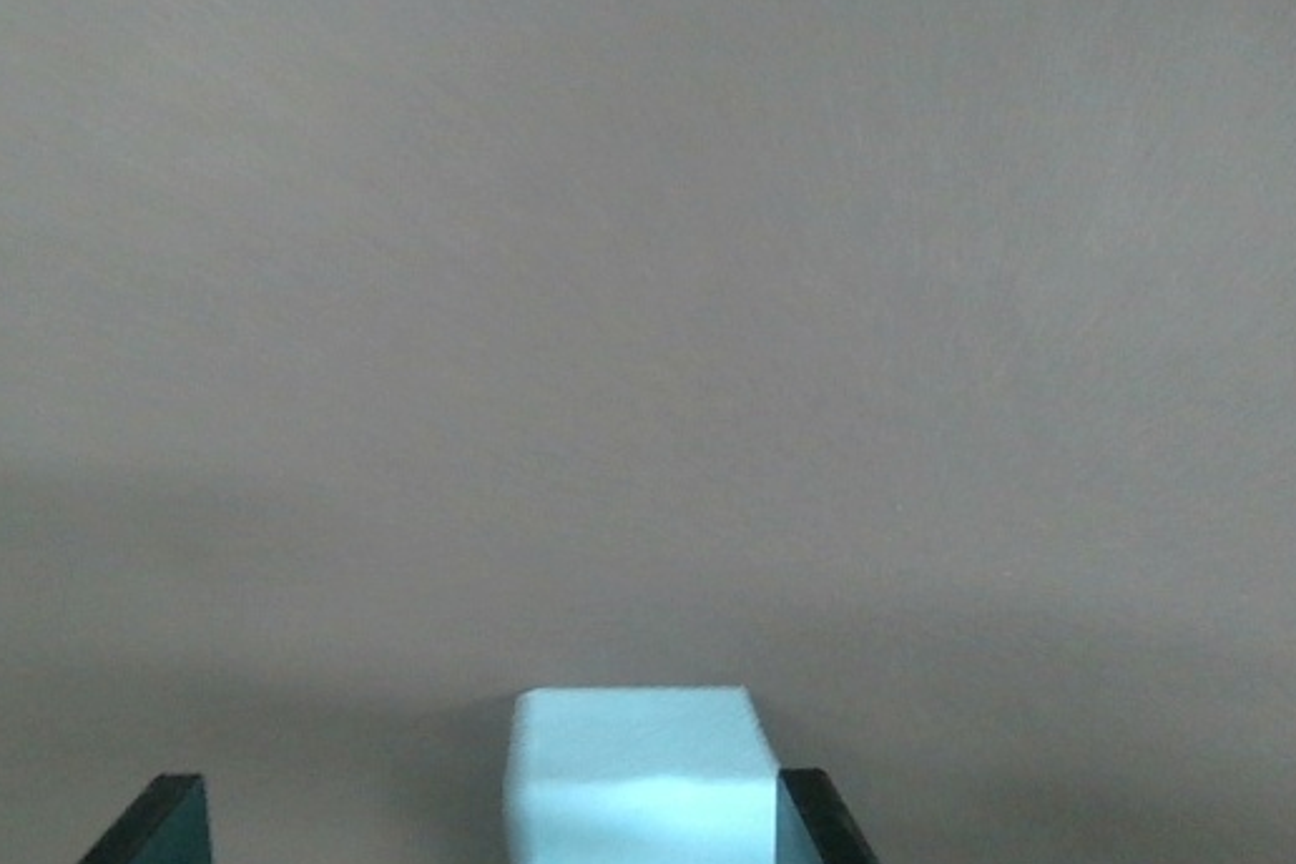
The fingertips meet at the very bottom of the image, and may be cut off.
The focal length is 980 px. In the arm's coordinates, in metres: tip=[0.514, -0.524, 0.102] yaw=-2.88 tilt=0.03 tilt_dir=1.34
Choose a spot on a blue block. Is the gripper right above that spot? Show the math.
Blue block: pixel (634, 860)
Spot straight below the gripper: (526, 648)
Error right in the picture ≈ 0.025 m
Error up in the picture ≈ -0.029 m
Picture right, in the arm's axes = (cos(yaw), sin(yaw)) = (cos(-2.88), sin(-2.88)) = (-0.966, -0.259)
Picture up, in the arm's axes = (-sin(yaw), cos(yaw)) = (0.259, -0.966)
Move = error right × picture right + error up × picture up = 0.025 × (-0.966, -0.259) + (-0.029) × (0.259, -0.966) = (-0.032, 0.022) m
Goal = tip + move = (0.514, -0.524) + (-0.032, 0.022) = (0.482, -0.502) m
Length of the move = √((-0.032)² + 0.022²) = 0.039 m
Lined up (within 0.02 m)? 0.039 ≥ 0.02, so no
